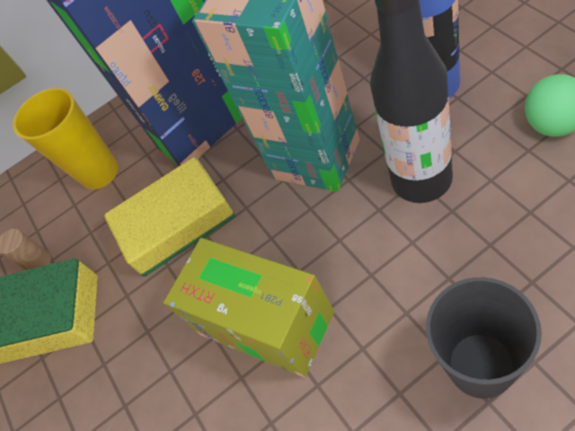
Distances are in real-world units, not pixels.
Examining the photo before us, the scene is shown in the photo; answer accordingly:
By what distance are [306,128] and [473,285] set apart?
0.19 meters

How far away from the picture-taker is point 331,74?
0.51 meters

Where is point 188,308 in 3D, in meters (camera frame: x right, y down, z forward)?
(-0.078, 0.074, 0.468)

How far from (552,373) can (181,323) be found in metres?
0.32

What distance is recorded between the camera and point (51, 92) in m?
0.61

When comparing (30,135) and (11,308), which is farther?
(30,135)

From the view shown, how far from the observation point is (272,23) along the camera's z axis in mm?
412

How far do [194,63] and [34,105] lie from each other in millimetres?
178

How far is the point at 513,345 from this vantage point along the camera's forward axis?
440mm

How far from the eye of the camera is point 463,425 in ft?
1.45

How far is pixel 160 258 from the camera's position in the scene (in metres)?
0.58

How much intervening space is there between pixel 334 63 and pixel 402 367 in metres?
0.27

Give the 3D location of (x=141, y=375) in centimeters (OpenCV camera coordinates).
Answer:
(-13.2, 14.5, 53.8)

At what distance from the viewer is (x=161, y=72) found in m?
0.56

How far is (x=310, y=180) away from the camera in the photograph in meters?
0.58

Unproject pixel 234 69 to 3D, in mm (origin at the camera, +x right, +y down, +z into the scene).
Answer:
(-42, -117, 471)

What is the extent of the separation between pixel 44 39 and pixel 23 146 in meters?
0.54

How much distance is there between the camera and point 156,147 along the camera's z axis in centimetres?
68.1

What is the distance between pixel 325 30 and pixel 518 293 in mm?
255
